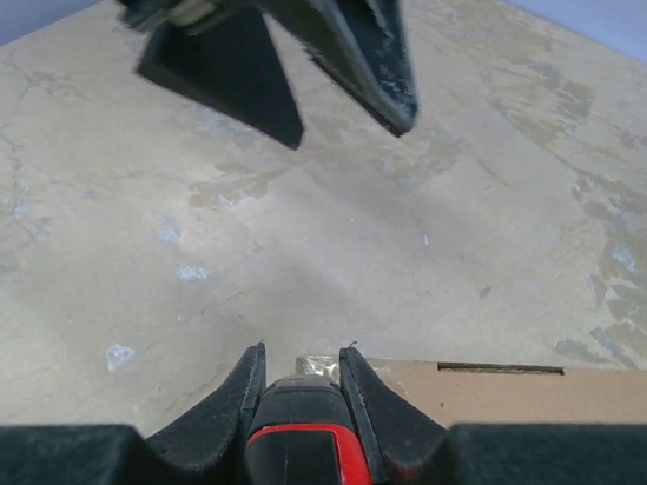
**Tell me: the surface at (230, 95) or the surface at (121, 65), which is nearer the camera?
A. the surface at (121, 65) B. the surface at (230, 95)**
B

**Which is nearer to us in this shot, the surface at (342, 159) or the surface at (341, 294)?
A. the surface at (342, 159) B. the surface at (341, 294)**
B

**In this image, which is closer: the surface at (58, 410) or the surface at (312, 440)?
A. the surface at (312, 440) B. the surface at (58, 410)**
A

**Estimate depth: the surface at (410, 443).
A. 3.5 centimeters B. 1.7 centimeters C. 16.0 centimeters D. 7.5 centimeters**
D

